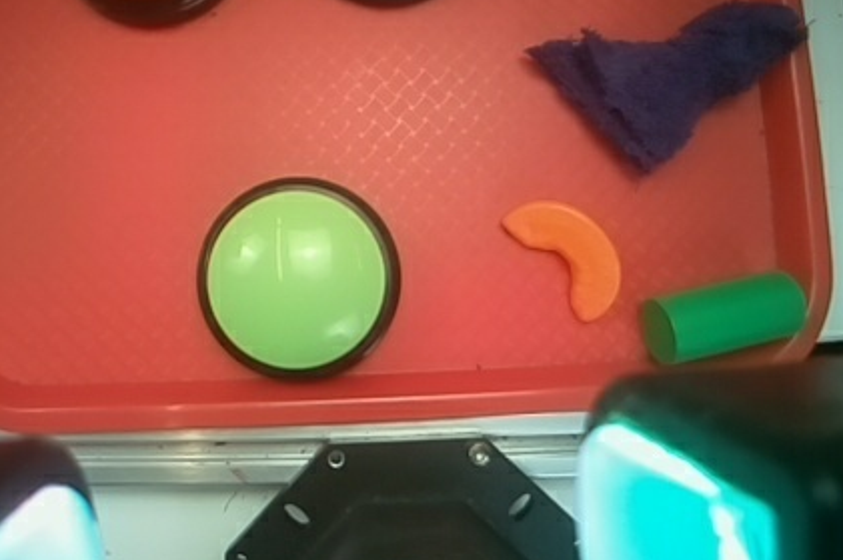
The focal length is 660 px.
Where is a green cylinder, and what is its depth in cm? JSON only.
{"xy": [725, 315], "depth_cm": 27.6}
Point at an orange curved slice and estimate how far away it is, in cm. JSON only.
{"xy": [573, 255], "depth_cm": 29.1}
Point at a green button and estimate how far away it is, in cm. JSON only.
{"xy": [299, 277], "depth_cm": 26.6}
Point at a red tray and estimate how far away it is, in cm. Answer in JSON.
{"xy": [21, 297], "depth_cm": 29.3}
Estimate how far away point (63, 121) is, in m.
0.300
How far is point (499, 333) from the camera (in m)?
0.296
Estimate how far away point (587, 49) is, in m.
0.289
